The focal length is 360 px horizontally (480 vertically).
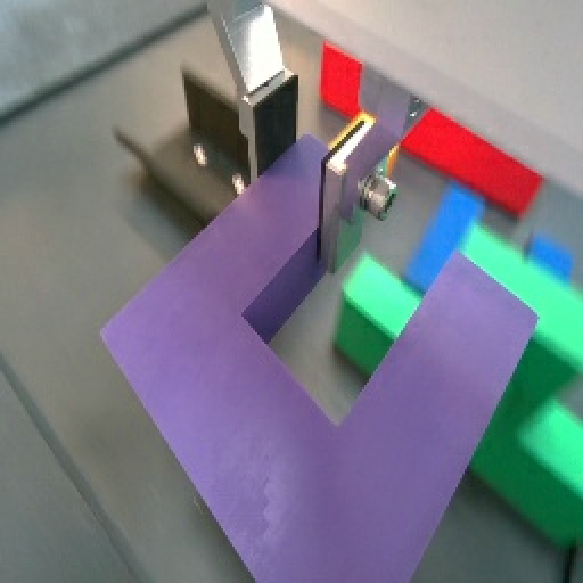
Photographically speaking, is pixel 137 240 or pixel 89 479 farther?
pixel 137 240

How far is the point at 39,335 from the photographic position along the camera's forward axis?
0.254 meters

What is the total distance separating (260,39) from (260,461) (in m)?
0.110

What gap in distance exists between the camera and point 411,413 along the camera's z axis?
0.108 meters

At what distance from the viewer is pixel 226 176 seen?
33.3cm

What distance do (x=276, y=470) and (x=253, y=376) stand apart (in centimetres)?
2.3

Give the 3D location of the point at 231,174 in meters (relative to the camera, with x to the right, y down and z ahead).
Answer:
(-0.051, -0.083, 0.335)

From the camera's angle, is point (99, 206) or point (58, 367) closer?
point (58, 367)

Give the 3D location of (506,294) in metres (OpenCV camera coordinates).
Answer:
(0.079, 0.001, 0.126)

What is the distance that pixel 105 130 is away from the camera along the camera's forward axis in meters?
0.369

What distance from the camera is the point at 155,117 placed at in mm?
383

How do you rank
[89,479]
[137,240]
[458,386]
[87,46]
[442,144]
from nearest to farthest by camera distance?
[458,386]
[89,479]
[137,240]
[442,144]
[87,46]

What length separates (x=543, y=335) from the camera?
150mm

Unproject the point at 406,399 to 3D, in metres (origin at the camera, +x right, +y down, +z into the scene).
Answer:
(0.038, 0.025, 0.110)

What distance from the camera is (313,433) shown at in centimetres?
10.6

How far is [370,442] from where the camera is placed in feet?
0.344

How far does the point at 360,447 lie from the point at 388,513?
1.5cm

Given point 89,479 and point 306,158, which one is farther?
point 89,479

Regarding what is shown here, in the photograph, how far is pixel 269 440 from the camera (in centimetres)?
10.5

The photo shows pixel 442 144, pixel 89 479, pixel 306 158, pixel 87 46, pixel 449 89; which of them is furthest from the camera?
pixel 87 46

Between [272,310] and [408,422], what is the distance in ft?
0.194

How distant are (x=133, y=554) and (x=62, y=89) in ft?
1.270
